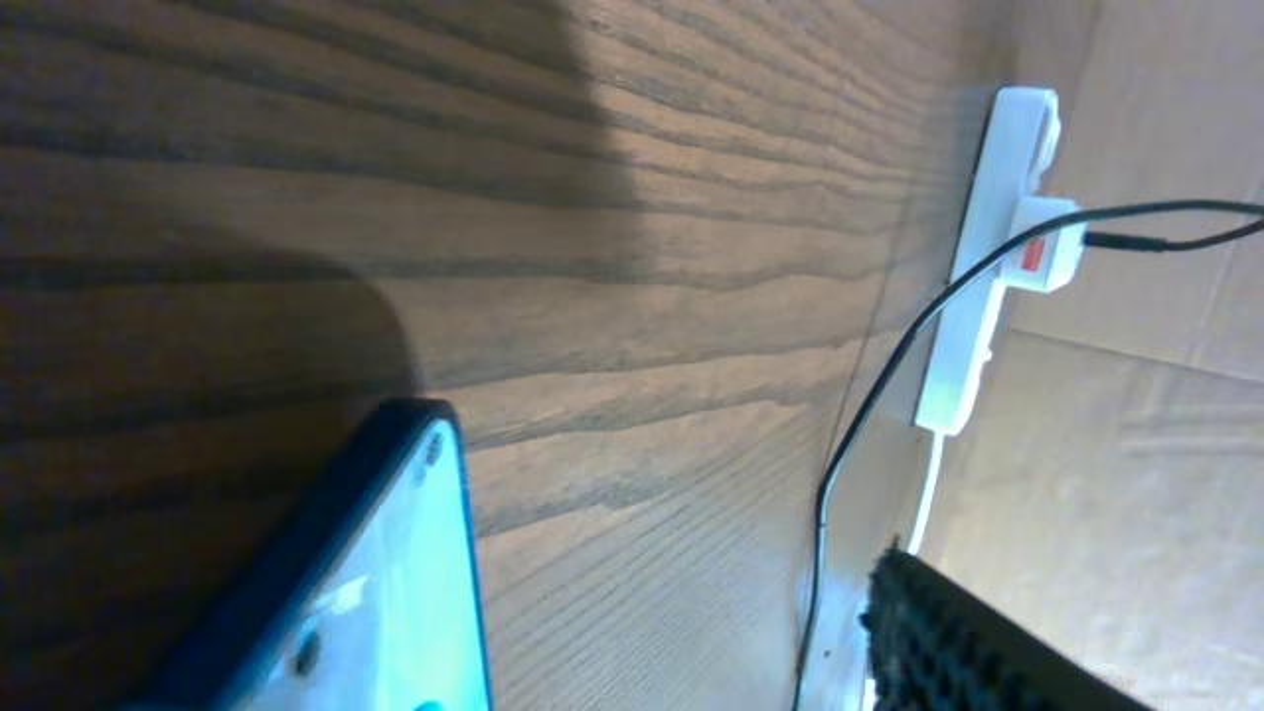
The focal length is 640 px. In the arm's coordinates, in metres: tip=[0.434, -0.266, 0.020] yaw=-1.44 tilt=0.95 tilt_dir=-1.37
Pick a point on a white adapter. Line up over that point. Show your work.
White adapter: at (1024, 127)
Where the gripper would land: (488, 507)
Gap right in the image ≈ 0.360 m
Gap up in the image ≈ 0.050 m
Image right, in the arm's axes = (cos(yaw), sin(yaw)) = (cos(-1.44), sin(-1.44)) = (0.130, -0.991)
Image up, in the arm's axes = (-sin(yaw), cos(yaw)) = (0.991, 0.130)
Move = gap right × image right + gap up × image up = 0.360 × (0.130, -0.991) + 0.050 × (0.991, 0.130) = (0.096, -0.350) m
Goal = tip + move = (0.434, -0.266) + (0.096, -0.350) = (0.530, -0.616) m
Length of the move = √(0.096² + (-0.350)²) = 0.363 m
Lined up before the move (within 0.02 m)? 0.363 ≥ 0.02, so no
